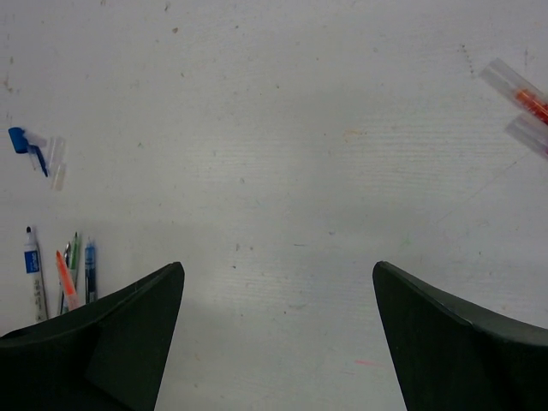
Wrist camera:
Estimate depth: point (356, 333). around 29.7 cm
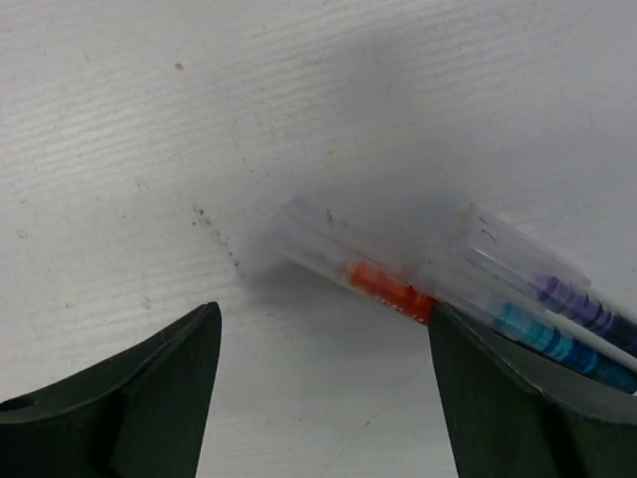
Estimate depth: point (53, 416). around 6.6 cm
